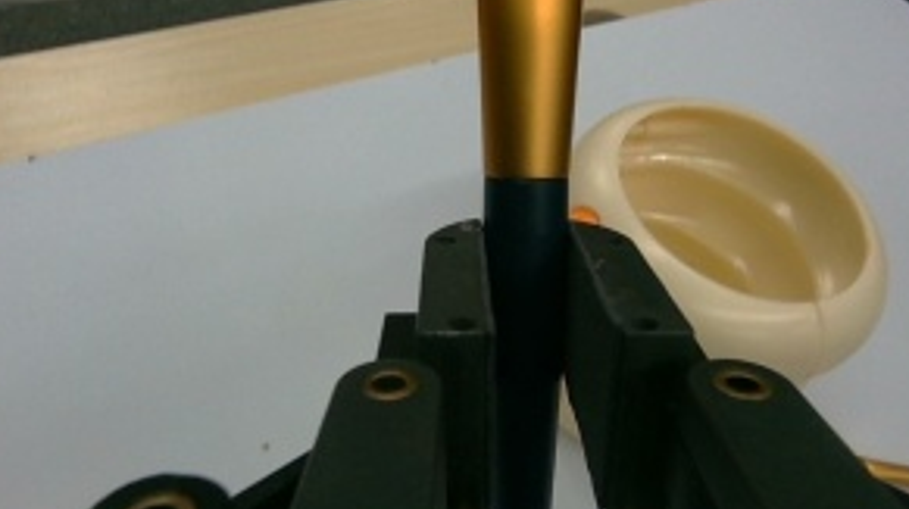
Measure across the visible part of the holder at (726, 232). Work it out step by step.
Actual span ≈ 9.6 cm
Edge pixels: (623, 111), (857, 345)
Span in pixels = √((857 − 623)² + (345 − 111)²) = 331 px
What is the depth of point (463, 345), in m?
0.07
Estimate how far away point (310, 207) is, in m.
0.30
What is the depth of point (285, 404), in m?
0.24
